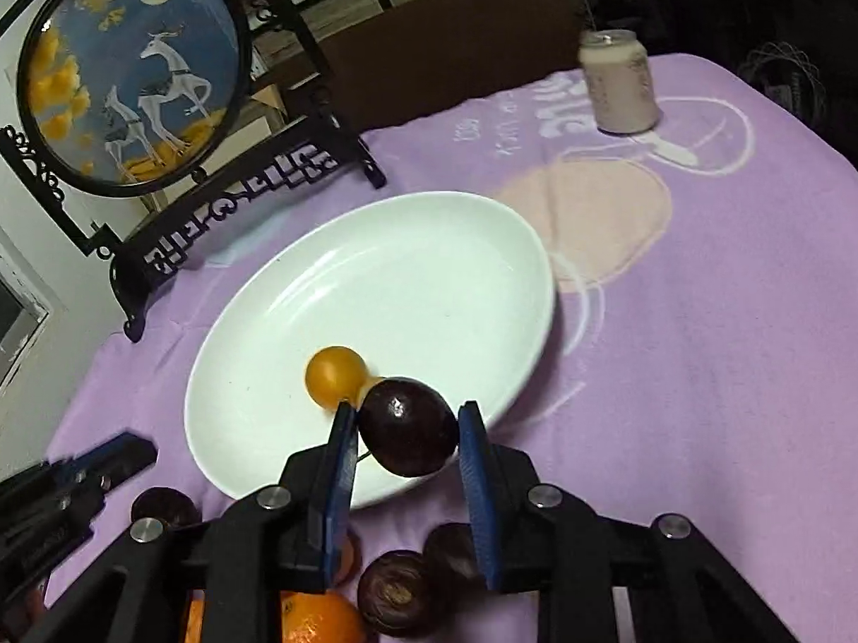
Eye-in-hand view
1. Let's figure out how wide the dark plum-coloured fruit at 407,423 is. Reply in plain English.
It's about 3.0 cm across.
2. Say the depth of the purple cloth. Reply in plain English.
Maybe 15.7 cm.
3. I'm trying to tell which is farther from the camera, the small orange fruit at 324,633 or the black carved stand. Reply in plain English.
It's the black carved stand.
